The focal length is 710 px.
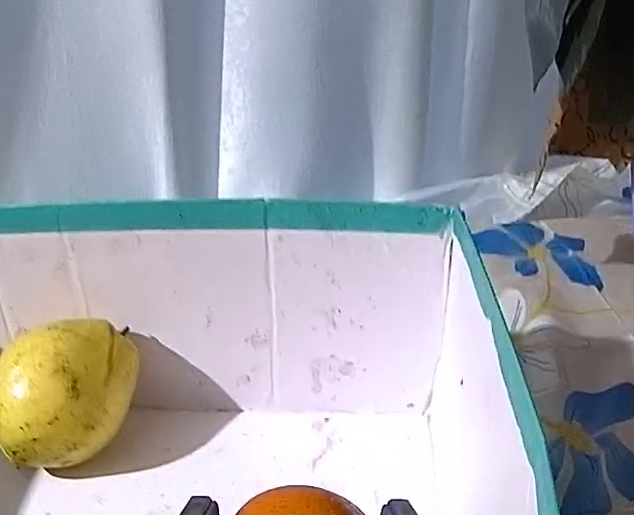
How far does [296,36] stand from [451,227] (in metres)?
0.235

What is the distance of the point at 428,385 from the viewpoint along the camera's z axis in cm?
32.4

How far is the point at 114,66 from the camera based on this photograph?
44.9 centimetres

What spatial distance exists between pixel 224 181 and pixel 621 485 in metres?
0.343

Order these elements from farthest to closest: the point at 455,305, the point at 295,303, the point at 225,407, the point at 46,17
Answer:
the point at 46,17
the point at 225,407
the point at 295,303
the point at 455,305

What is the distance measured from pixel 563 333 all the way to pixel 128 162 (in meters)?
0.307

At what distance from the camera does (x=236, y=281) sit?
0.306 metres

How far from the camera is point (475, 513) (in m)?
0.227

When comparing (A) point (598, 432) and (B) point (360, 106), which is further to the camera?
(B) point (360, 106)

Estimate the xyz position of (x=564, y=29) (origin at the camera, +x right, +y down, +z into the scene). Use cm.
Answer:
(11.1, -10.6, 30.1)

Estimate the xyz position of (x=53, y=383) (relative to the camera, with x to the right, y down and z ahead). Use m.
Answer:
(-0.106, 0.049, 0.273)

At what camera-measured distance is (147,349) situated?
32.2cm

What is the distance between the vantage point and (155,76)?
458 millimetres

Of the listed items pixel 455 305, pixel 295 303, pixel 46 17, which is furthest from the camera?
pixel 46 17

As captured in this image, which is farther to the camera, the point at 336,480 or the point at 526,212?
the point at 526,212

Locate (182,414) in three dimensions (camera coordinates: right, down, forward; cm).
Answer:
(-6.4, 7.4, 33.2)

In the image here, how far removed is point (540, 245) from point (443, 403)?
0.231 m

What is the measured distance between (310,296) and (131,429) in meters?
0.107

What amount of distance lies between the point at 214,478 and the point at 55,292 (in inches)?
4.34

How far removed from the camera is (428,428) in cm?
32.4

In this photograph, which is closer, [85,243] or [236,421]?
[85,243]

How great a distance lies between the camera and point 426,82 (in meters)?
0.504

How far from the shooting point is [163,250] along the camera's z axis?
300mm
